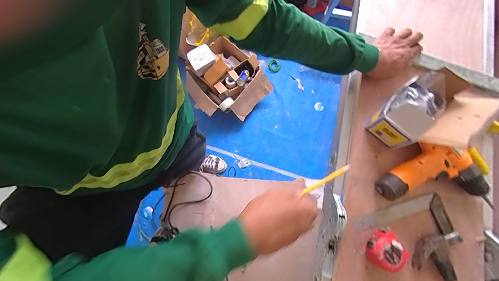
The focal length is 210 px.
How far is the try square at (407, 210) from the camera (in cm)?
43.7
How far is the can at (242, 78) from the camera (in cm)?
134.6
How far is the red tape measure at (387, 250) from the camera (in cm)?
41.2
